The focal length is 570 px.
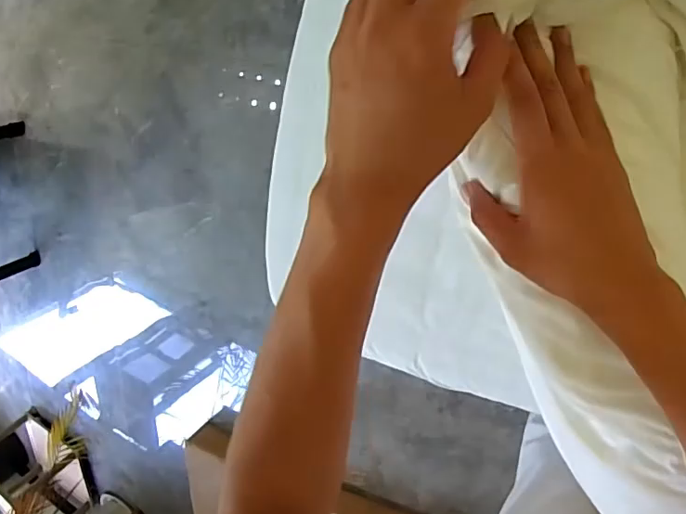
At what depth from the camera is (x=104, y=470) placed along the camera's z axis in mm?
2442

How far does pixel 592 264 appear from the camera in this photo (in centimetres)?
31.5

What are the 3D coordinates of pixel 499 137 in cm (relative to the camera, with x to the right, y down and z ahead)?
(9.7, -7.8, 35.0)

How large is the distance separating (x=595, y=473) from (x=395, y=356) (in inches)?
16.23

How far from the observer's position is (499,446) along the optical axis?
1423 mm

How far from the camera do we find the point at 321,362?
0.337 metres

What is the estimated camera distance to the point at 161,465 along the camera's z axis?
2.663 metres

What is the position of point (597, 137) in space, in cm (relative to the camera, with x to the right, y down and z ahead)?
(16.3, -8.2, 34.2)

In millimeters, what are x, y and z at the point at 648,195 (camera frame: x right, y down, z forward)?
(230, -51, 387)

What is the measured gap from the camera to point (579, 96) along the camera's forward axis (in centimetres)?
34.7

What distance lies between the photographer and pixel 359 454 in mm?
1734

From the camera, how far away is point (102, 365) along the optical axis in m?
2.430

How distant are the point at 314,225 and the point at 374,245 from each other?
37mm

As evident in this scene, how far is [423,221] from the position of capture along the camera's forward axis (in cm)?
71.1
